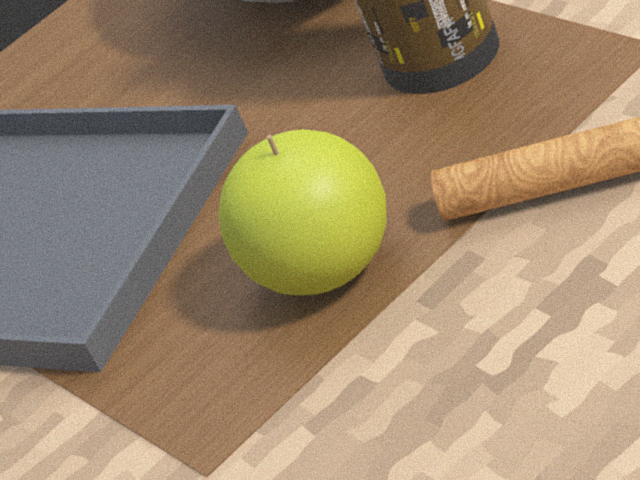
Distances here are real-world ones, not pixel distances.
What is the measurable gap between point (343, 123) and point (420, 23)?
0.072 metres

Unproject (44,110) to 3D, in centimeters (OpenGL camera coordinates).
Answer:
(-15.9, 7.5, -102.6)

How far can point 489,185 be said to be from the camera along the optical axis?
83.7 cm

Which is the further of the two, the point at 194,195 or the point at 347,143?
the point at 194,195

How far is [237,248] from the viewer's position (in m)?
0.822

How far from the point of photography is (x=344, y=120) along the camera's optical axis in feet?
3.126

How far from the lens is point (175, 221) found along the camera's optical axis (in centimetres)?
91.4

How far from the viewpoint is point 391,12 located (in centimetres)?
91.5

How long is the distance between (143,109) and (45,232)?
0.090 m

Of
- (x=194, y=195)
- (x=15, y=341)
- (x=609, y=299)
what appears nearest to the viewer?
(x=609, y=299)

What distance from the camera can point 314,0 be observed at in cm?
105.7

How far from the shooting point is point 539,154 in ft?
2.735

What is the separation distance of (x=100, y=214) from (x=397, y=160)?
0.167 meters

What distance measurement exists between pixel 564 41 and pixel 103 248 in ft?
0.876

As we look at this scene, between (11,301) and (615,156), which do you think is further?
(11,301)

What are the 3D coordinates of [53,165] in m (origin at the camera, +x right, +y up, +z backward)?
(-0.152, 0.042, -1.010)

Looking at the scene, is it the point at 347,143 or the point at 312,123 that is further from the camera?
the point at 312,123

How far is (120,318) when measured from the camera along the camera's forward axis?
0.874 m

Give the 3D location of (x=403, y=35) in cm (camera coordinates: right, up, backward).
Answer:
(4.3, 10.6, -92.3)

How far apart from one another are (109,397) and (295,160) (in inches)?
5.76

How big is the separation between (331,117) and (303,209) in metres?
0.166

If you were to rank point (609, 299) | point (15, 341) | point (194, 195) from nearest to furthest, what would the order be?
1. point (609, 299)
2. point (15, 341)
3. point (194, 195)

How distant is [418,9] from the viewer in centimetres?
91.1
